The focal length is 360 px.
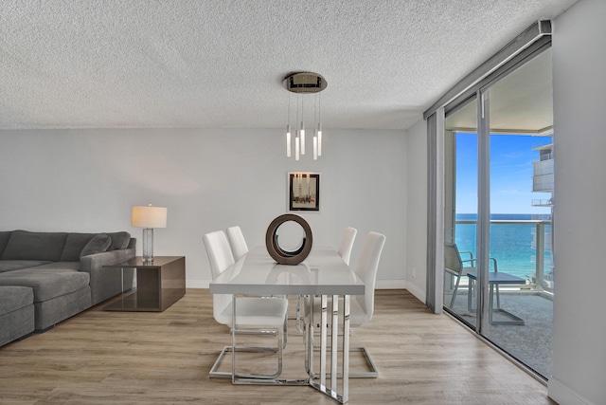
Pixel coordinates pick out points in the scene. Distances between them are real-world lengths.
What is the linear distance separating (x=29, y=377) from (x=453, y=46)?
372 centimetres

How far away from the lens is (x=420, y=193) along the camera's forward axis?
15.4ft

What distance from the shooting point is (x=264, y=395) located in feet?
7.34

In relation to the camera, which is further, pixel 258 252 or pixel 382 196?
pixel 382 196

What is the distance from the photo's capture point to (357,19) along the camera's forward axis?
2203 mm

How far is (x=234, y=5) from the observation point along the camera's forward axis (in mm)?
2051

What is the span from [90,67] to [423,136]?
367 centimetres

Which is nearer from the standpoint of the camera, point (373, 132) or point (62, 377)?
point (62, 377)

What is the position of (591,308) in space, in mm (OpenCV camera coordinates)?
(1518, 558, 1907)

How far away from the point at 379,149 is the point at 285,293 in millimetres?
3799

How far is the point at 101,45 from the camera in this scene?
2.56 meters

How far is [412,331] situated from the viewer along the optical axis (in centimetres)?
343

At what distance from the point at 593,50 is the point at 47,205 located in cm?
634

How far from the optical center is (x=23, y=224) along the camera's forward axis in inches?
210

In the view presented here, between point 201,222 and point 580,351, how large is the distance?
14.7 ft

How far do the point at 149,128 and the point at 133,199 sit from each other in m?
1.06

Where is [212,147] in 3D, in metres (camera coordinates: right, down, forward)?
(-1.32, -0.80, 5.30)

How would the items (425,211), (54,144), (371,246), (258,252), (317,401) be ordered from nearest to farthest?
1. (317,401)
2. (371,246)
3. (258,252)
4. (425,211)
5. (54,144)

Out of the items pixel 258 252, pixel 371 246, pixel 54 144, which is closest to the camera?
pixel 371 246

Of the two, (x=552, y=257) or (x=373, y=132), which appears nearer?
(x=552, y=257)

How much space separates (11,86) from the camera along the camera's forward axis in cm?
349

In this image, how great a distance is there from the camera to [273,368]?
260 cm

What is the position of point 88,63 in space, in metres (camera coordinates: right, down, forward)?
(-1.71, -1.11, 2.89)
